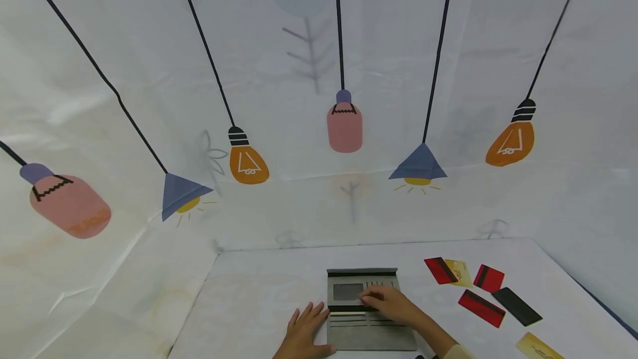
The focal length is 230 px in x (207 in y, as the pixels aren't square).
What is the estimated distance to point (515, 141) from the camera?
0.521 meters

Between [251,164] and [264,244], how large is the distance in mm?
336

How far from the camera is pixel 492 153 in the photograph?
530mm

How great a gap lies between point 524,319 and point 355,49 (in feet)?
2.415

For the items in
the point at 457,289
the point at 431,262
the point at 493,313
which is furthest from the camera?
the point at 431,262

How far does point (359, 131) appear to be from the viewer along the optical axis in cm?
50.1

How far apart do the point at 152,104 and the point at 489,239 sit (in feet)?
3.193

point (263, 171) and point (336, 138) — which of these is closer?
point (336, 138)

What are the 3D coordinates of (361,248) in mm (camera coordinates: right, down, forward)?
(139, 243, 738)

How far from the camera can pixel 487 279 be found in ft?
1.970

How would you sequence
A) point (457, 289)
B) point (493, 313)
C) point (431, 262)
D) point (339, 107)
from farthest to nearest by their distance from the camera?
1. point (431, 262)
2. point (457, 289)
3. point (493, 313)
4. point (339, 107)

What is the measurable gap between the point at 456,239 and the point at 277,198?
0.580 m

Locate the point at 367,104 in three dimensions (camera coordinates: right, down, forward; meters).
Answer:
(0.100, -0.174, 0.470)

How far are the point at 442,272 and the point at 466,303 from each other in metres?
0.092

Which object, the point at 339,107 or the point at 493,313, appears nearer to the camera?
the point at 339,107

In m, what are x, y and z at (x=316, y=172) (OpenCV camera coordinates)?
(-0.007, -0.023, 0.573)

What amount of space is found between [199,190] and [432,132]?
0.602 metres

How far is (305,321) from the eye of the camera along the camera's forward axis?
52.3cm

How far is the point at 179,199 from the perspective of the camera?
0.574 metres

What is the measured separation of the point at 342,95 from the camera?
0.461 m

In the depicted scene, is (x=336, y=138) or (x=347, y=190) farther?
(x=347, y=190)

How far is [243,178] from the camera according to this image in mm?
594

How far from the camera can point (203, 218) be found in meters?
0.657
